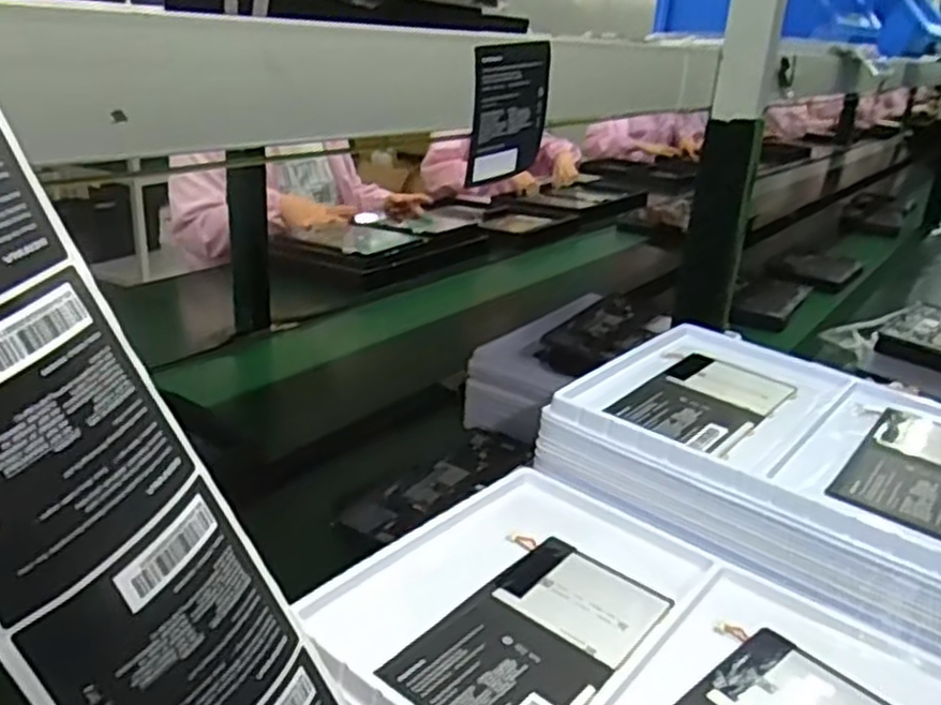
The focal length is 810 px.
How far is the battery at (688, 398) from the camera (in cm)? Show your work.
Edge pixels: (605, 410), (795, 389)
True size ≈ 15.0 cm
Apparent size = sqrt((795 - 605)^2 + (410 - 389)^2) = 191 px
Depth = focal length * true size / apparent size = 810 * 15.0 / 191 = 63.6 cm
